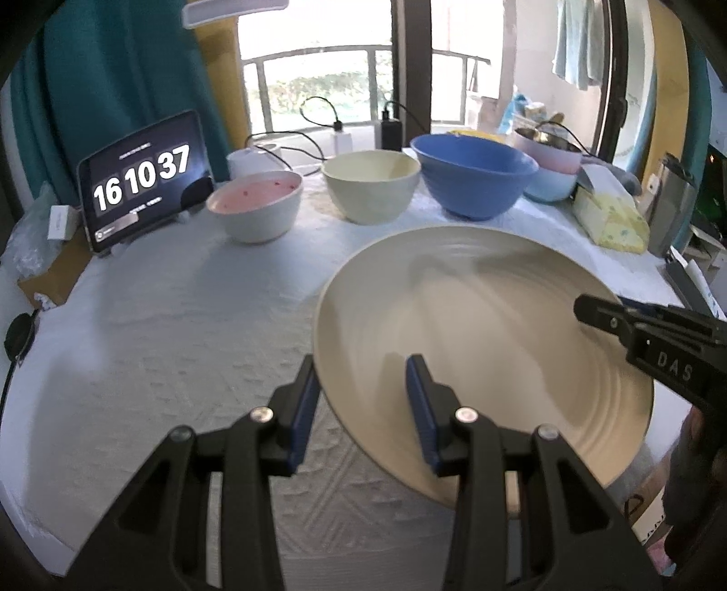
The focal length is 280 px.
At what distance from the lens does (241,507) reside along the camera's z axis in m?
0.044

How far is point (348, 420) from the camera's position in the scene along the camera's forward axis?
0.098 meters

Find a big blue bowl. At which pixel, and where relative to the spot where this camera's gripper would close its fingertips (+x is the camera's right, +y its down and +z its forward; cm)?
(472, 175), offset (11.5, -15.6, 12.2)

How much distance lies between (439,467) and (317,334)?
0.075 metres

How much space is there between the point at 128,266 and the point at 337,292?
35.2 centimetres

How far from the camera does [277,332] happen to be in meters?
0.218

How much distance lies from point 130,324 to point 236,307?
0.439 ft

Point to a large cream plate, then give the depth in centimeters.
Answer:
(491, 345), 15.7 centimeters

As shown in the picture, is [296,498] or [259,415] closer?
[259,415]

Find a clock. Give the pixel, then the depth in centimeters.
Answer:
(140, 177), 31.6 centimeters

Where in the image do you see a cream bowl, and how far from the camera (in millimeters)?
[370,181], 266 millimeters

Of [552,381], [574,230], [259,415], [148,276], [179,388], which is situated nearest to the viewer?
[259,415]

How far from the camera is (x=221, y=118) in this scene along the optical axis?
358 mm

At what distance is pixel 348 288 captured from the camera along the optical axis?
15.6 centimetres

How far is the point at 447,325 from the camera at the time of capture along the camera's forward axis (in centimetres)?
16.6

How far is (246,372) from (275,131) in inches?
77.27

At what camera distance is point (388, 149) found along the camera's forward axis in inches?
16.44

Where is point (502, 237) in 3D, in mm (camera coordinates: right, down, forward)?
(107, -42, 189)

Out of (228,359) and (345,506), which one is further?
(228,359)

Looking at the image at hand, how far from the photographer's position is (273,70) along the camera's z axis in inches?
52.56

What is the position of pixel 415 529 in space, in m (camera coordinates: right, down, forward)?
(0.030, 0.133, 0.113)
